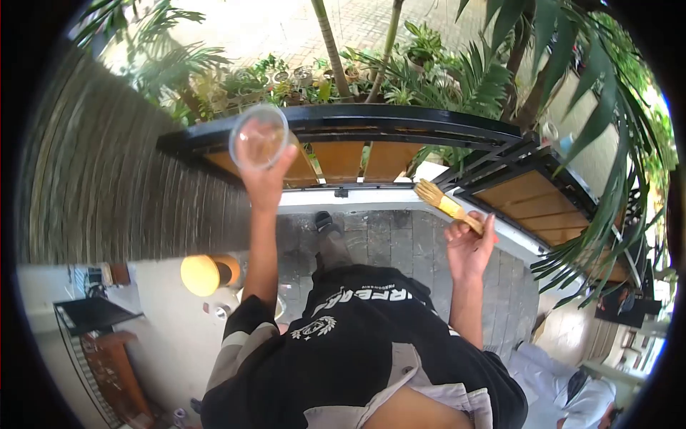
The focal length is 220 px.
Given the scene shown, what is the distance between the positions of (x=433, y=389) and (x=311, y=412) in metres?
0.106

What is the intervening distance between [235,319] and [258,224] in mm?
176

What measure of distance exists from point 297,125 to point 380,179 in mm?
605

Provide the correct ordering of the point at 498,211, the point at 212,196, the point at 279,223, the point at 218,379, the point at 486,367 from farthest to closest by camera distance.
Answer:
the point at 279,223 > the point at 498,211 > the point at 212,196 > the point at 486,367 > the point at 218,379

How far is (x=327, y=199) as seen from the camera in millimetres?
1142

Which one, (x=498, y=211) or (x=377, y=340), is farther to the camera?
(x=498, y=211)

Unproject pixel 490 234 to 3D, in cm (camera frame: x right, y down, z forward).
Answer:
(22.6, 2.4, 29.7)

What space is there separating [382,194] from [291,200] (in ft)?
1.593

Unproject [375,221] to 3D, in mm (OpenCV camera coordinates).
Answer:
(179, 13, 1444)

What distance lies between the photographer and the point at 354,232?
1.436 m

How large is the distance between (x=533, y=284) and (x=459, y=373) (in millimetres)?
2218

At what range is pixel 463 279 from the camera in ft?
1.089

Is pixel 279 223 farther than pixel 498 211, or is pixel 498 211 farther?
pixel 279 223

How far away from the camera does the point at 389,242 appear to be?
4.646ft

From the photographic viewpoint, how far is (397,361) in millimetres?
178

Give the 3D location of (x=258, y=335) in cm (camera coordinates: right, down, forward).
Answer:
(-11.3, 14.6, 23.3)

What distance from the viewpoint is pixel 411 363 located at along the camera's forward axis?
175 millimetres

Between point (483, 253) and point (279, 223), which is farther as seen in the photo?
point (279, 223)

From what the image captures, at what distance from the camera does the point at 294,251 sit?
56.30 inches

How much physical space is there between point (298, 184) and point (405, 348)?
84.9 cm

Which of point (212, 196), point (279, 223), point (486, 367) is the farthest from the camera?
point (279, 223)

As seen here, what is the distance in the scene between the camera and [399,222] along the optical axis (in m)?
1.435

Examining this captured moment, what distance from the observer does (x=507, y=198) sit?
84.6 centimetres
